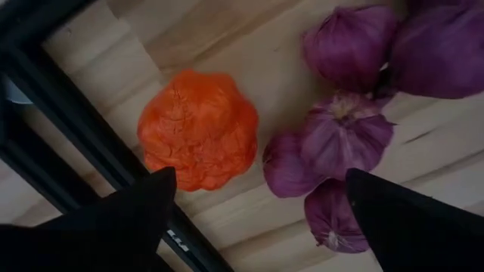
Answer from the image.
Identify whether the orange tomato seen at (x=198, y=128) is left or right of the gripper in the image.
left
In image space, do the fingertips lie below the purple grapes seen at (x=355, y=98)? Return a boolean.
true
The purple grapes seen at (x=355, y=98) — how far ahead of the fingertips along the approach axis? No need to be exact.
about 4 cm
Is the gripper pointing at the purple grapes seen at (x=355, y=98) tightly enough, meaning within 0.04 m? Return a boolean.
false
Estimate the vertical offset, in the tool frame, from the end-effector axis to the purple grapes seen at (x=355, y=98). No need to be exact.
up by 3 cm
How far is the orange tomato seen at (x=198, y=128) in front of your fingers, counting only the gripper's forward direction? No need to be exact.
about 3 cm
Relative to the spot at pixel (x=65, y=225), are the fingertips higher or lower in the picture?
higher
